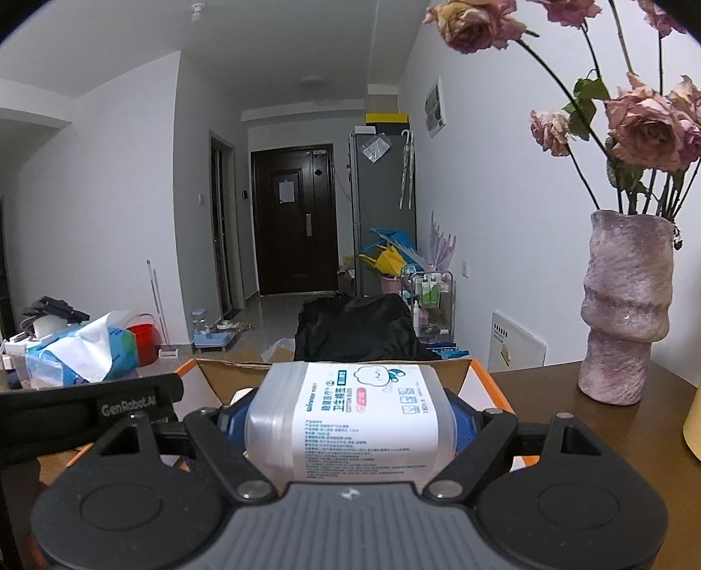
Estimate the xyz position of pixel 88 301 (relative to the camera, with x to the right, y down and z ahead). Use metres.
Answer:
(-2.499, -0.142, 2.342)

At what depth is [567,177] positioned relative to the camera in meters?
0.723

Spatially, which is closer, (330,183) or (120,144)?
(120,144)

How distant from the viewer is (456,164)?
1637 millimetres

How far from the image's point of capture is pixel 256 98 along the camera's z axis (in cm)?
342.1

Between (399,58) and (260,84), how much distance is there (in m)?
1.712

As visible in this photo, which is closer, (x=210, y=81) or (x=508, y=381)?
(x=508, y=381)

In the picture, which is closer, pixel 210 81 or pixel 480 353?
pixel 480 353

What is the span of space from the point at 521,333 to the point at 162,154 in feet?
9.074

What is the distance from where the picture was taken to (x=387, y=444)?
0.345 ft

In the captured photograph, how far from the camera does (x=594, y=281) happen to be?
32.2cm

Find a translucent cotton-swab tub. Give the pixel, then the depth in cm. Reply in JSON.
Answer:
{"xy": [351, 417], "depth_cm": 10.9}

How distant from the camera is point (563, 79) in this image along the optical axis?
1.940 ft

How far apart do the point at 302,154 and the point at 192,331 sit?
117.01 inches

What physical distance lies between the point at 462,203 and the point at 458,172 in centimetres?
17.7

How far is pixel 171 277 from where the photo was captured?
2373 millimetres

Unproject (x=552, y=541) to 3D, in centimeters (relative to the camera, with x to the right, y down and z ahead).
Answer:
(3.3, 3.7, 3.6)

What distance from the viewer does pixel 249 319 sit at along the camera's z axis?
3478 millimetres
